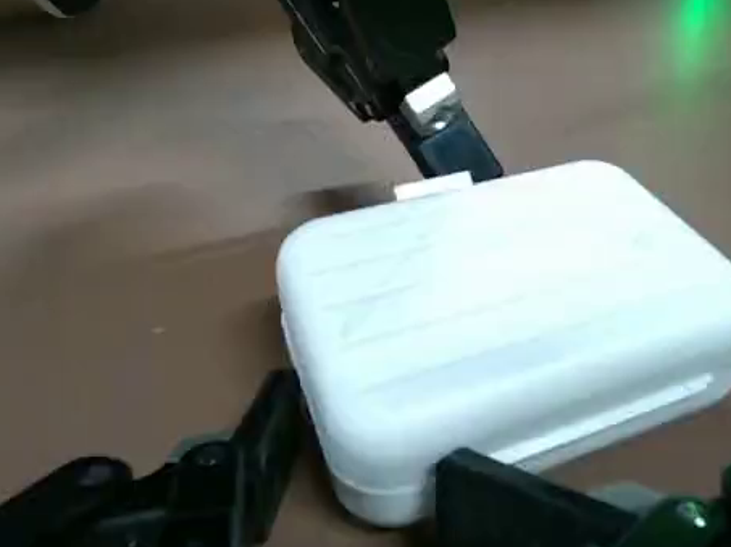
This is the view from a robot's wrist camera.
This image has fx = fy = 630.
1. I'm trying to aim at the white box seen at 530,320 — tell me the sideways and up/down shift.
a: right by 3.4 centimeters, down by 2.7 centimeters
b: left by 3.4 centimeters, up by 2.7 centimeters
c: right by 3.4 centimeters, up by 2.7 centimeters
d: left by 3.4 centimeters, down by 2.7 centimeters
c
